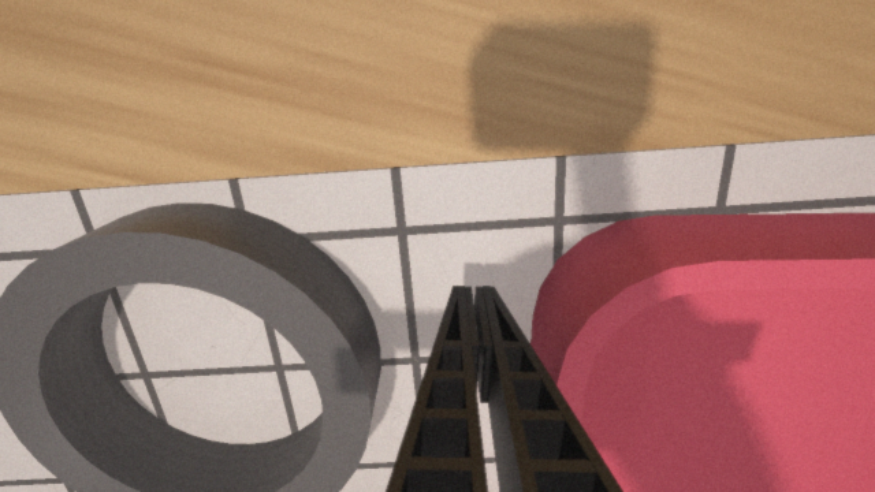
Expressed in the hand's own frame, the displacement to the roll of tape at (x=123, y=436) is 11 centimetres to the left, 5 centimetres down and 1 centimetre forward.
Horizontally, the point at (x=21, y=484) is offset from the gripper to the left.
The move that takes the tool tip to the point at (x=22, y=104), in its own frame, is 12 centimetres to the left, 5 centimetres up and 2 centimetres forward.
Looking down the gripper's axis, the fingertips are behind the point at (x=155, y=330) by 2 centimetres.
